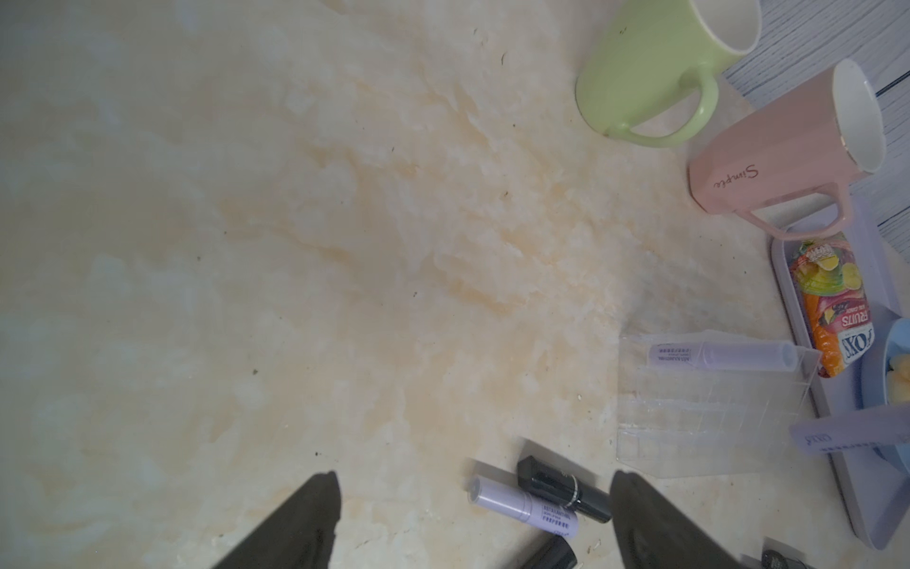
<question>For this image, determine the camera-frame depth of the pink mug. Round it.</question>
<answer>0.23m.</answer>
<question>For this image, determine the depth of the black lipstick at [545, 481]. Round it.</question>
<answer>0.21m.</answer>
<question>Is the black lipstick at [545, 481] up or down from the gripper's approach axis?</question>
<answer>Down.</answer>
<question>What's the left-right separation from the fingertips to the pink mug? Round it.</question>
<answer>Right 0.25m.</answer>
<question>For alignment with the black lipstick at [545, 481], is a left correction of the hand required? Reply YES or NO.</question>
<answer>NO.</answer>
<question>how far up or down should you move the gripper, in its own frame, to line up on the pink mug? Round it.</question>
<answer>Up 0.08m.</answer>
